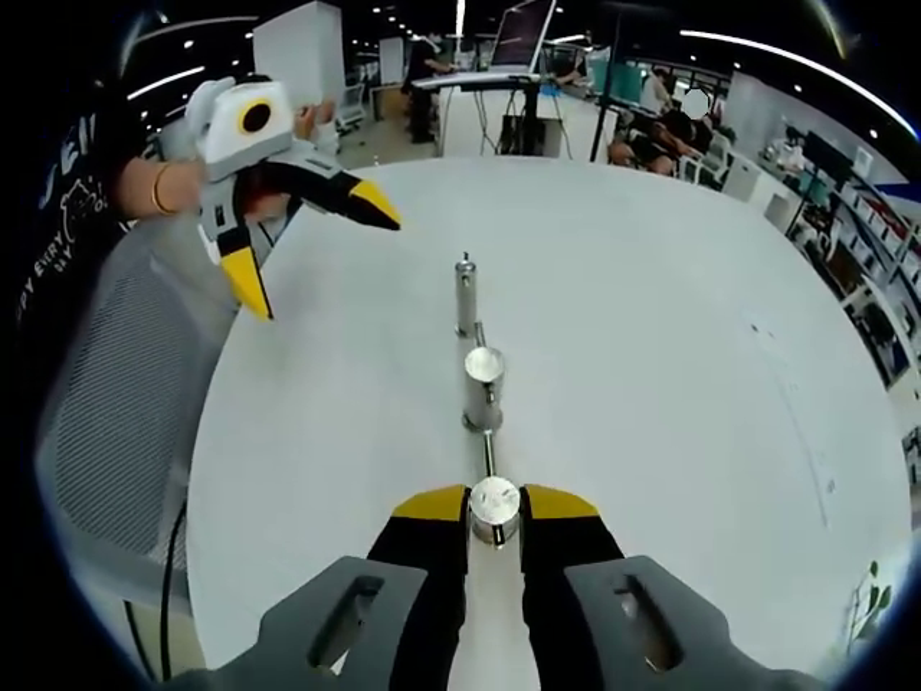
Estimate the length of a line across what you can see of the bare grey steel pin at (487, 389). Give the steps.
True size ≈ 1.7 cm
Opposite edges: (467, 389), (502, 389)
Apparent size = 502 − 467 = 35 px
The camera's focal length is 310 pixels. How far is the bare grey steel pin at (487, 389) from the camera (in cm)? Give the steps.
Distance = focal length × true size ÷ apparent size = 310 × 1.7 ÷ 35 = 15.1 cm
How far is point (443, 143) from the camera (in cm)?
171.3
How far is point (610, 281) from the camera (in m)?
0.283
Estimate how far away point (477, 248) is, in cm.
30.7
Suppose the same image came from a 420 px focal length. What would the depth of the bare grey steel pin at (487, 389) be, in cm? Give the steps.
Distance = focal length × true size ÷ apparent size = 420 × 1.7 ÷ 35 = 20.4 cm
